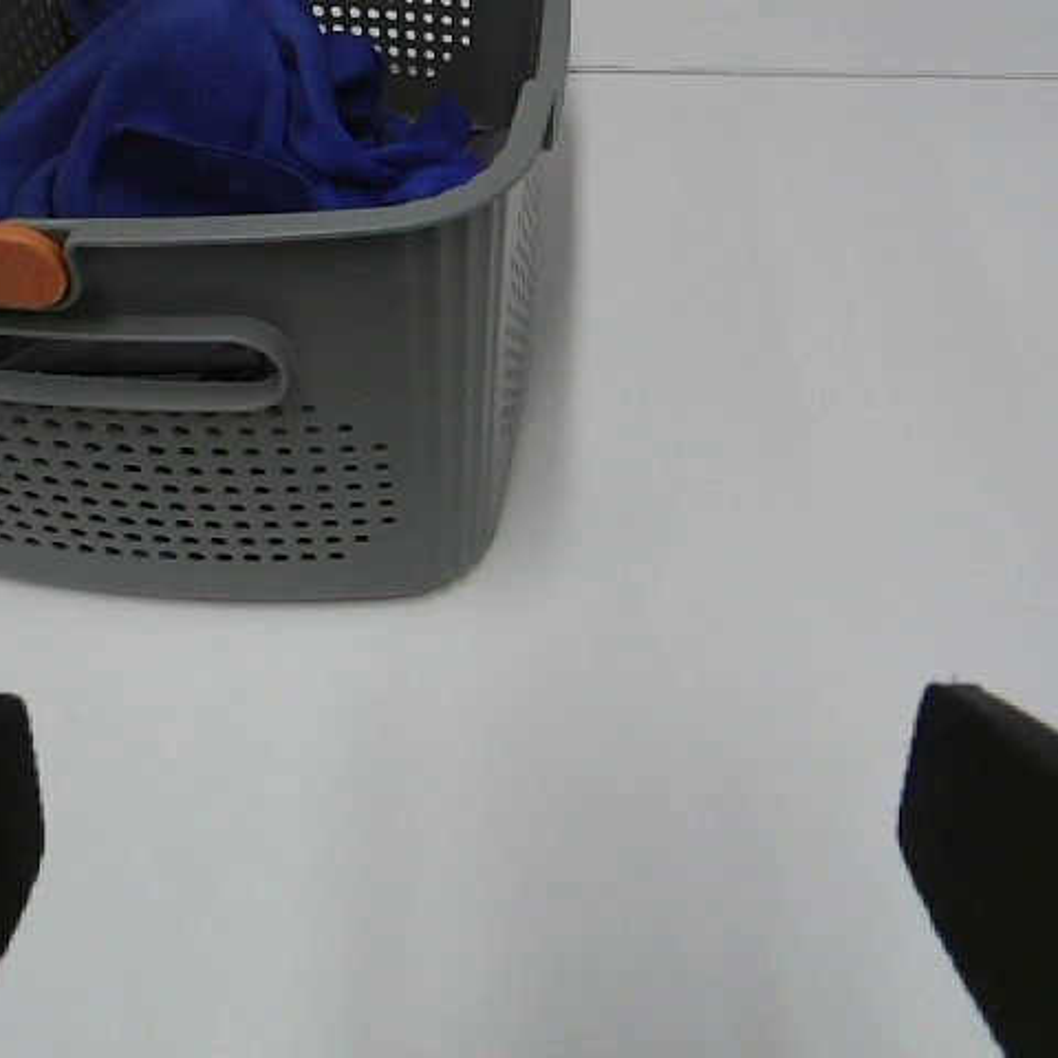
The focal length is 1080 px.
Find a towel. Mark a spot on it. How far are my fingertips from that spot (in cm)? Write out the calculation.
Where the fingertips would meet: at (471, 767), depth ≈ 12.1 cm
Towel: at (214, 109), depth ≈ 48.7 cm
Forward = object depth - fingertip depth = 48.7 - 12.1 = 36.6 cm
Right of the fingertips ≈ -11.4 cm
Down from the fingertips ≈ -19.7 cm
Distance = sqrt(forward^2 + right^2 + down^2) = sqrt(36.6^2 + (-11.4)^2 + (-19.7)^2) = 43.1 cm
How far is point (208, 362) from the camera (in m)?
0.375
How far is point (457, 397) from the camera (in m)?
0.343
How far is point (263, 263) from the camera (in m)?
0.285
